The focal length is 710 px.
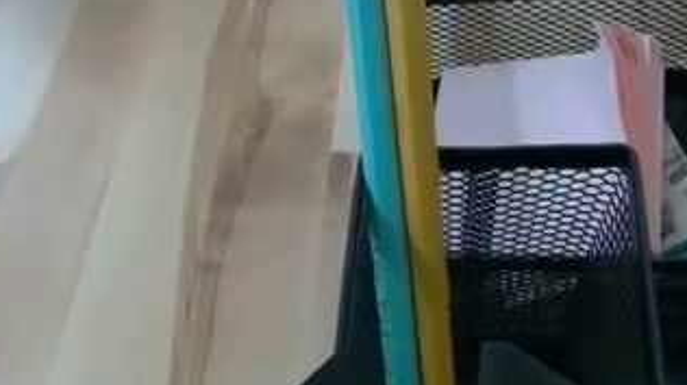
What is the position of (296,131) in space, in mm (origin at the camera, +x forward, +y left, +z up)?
(280, 18, 23)

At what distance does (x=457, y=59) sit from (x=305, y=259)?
9.0 centimetres

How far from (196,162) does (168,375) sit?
0.286ft

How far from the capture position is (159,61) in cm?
31.5

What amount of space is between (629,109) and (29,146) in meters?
0.234

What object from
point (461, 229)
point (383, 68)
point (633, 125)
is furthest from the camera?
point (633, 125)

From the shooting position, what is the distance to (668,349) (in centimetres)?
20.6

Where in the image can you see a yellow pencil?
(411,177)

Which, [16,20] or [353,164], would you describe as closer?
[353,164]

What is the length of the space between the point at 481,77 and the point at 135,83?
14.9 cm

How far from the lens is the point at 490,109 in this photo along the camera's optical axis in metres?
0.247

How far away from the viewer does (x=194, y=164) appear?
278 mm

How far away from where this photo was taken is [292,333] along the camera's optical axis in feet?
0.756

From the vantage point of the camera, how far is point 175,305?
0.800ft

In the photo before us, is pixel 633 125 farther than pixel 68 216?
No

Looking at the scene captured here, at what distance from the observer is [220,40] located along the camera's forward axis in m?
0.317

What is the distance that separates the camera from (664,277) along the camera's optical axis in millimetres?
185

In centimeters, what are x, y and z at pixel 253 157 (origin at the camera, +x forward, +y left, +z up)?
(27.6, 3.5, 1.3)
